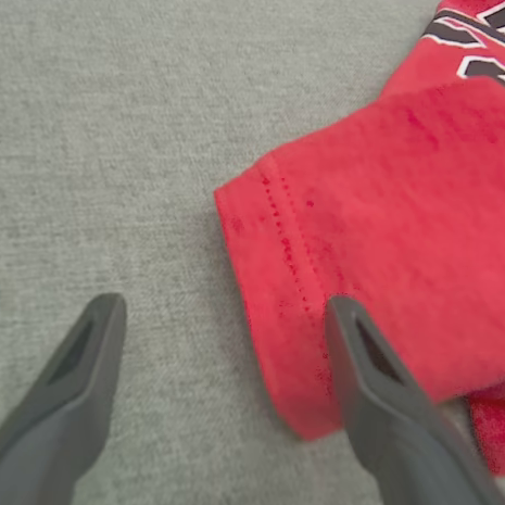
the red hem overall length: 6.5 cm.
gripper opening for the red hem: 1.7 cm.
